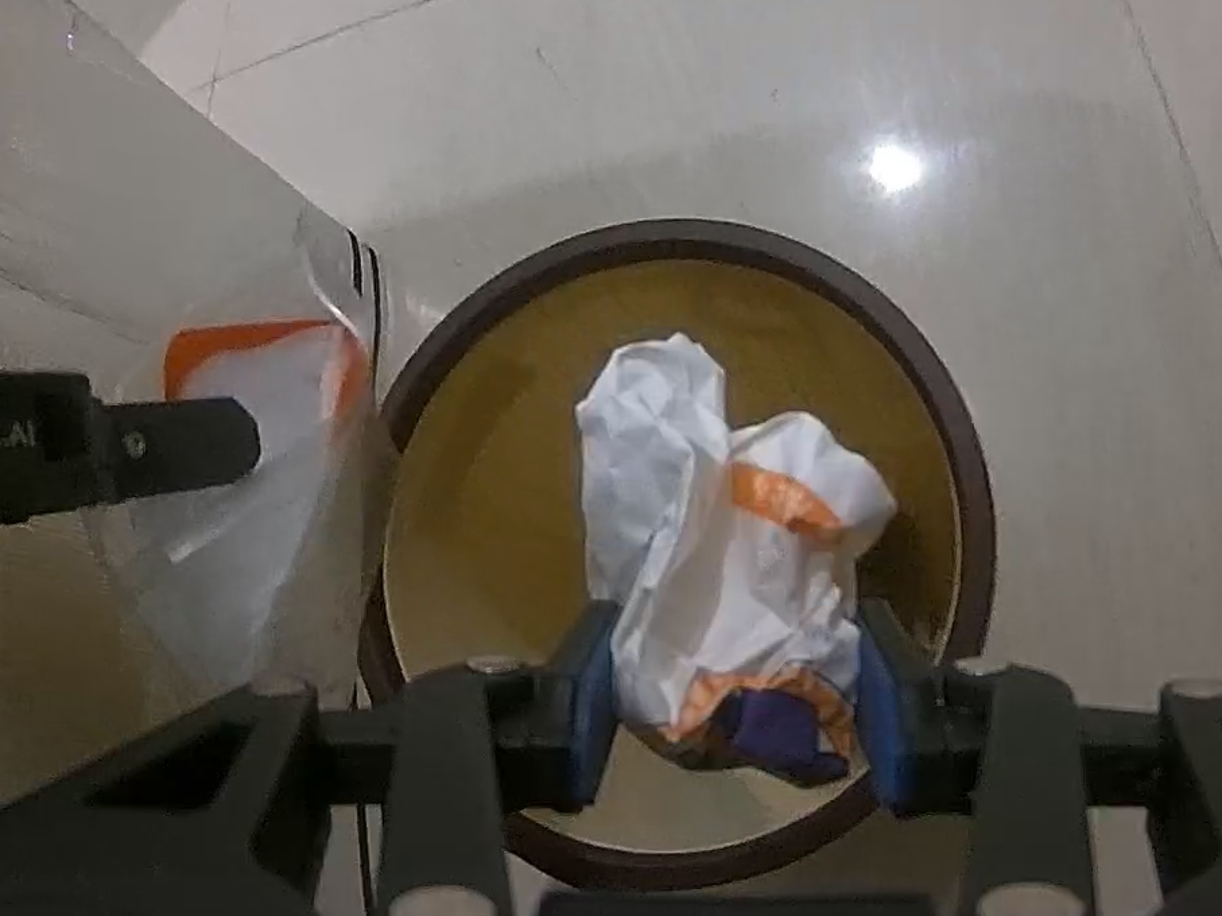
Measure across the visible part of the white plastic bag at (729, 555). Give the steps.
True span ≈ 3.9 cm
Edges: (586, 531), (855, 576)
Apparent span = √((855 - 586)² + (576 - 531)²) = 273 px
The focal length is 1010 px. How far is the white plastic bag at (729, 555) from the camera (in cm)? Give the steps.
Depth = focal length × true span / apparent span = 1010 × 3.9 / 273 = 14.4 cm
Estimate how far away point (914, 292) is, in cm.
63.2
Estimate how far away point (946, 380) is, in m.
0.344
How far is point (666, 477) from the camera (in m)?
0.143
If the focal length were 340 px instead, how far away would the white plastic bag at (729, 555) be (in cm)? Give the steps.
Depth = focal length × true span / apparent span = 340 × 3.9 / 273 = 4.9 cm
